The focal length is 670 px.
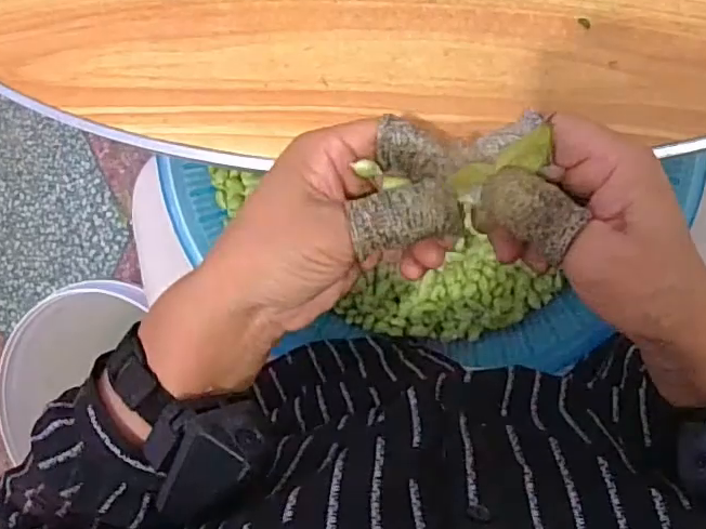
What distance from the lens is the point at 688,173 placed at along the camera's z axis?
16.92 inches

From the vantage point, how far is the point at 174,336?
0.276 m

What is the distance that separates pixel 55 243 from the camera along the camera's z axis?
3.741 ft

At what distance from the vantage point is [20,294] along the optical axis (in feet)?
3.795

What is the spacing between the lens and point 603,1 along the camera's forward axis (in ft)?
0.982

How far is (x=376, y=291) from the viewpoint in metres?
0.557

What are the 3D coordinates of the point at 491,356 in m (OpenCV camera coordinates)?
(0.106, 0.072, 0.502)

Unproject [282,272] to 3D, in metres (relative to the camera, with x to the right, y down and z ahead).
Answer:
(-0.028, 0.003, 0.261)

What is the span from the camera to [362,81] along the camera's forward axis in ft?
1.035

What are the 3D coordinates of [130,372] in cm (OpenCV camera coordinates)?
(-10.0, 4.8, 28.3)

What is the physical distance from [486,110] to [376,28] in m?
0.068

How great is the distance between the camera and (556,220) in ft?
0.770

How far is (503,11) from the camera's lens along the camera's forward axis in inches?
12.08
